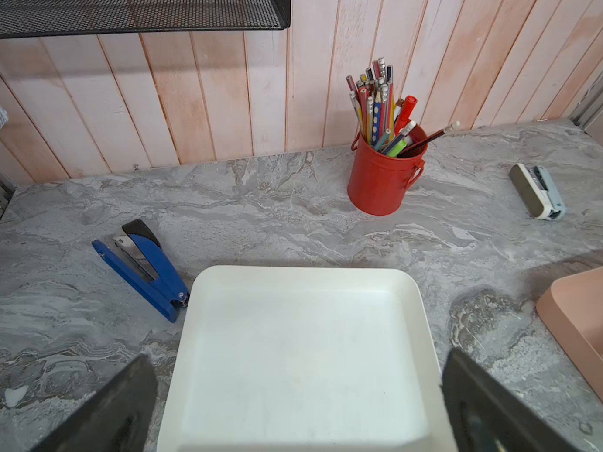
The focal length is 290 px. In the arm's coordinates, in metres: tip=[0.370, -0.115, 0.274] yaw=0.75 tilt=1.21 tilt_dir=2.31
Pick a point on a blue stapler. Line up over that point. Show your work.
Blue stapler: pixel (159, 285)
Going straight down, the gripper lands at: (290, 441)
Offset right in the image ≈ -0.160 m
Offset up in the image ≈ 0.136 m
Image right, in the arm's axes = (cos(yaw), sin(yaw)) = (cos(0.75), sin(0.75)) = (0.732, 0.682)
Image up, in the arm's axes = (-sin(yaw), cos(yaw)) = (-0.682, 0.732)
Move = offset right × image right + offset up × image up = -0.160 × (0.732, 0.682) + 0.136 × (-0.682, 0.732) = (-0.210, -0.010) m
New position = tip + move = (0.370, -0.115) + (-0.210, -0.010) = (0.160, -0.125) m
Distance to move = √((-0.210)² + (-0.010)²) = 0.210 m
Lined up to begin with (within 0.02 m)? 0.210 ≥ 0.02, so no
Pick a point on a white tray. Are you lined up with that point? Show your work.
White tray: pixel (307, 358)
Going straight down, the gripper lands at: (290, 441)
Offset right in the image ≈ 0.017 m
Offset up in the image ≈ 0.069 m
Image right, in the arm's axes = (cos(yaw), sin(yaw)) = (cos(0.75), sin(0.75)) = (0.732, 0.682)
Image up, in the arm's axes = (-sin(yaw), cos(yaw)) = (-0.682, 0.732)
Move = offset right × image right + offset up × image up = 0.017 × (0.732, 0.682) + 0.069 × (-0.682, 0.732) = (-0.035, 0.062) m
New position = tip + move = (0.370, -0.115) + (-0.035, 0.062) = (0.335, -0.053) m
Distance to move = √((-0.035)² + 0.062²) = 0.071 m
Lined up (within 0.02 m)? 0.071 ≥ 0.02, so no
